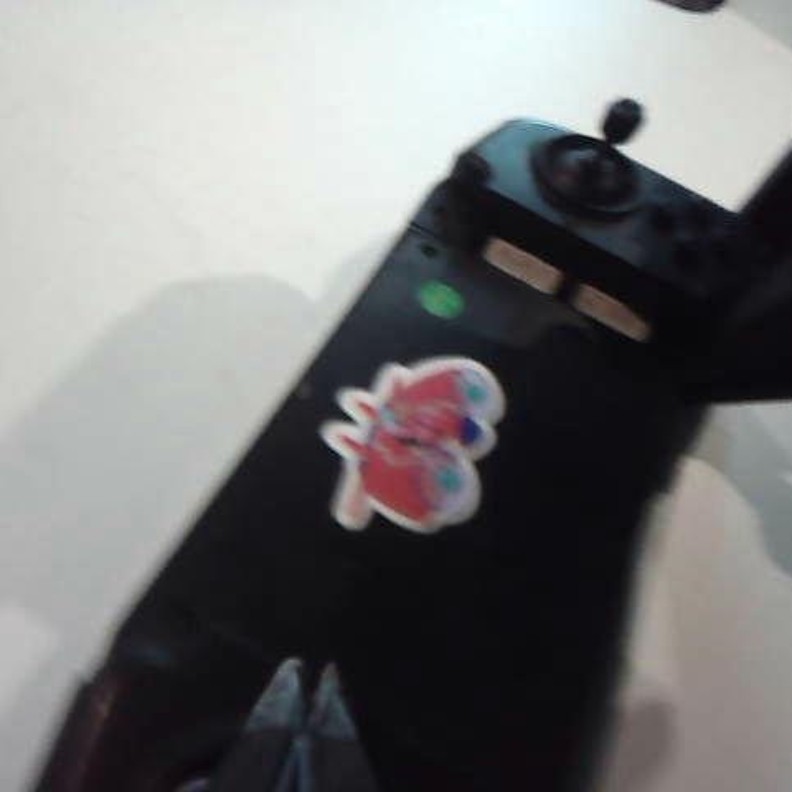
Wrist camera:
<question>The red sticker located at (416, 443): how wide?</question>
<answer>3.5 cm.</answer>
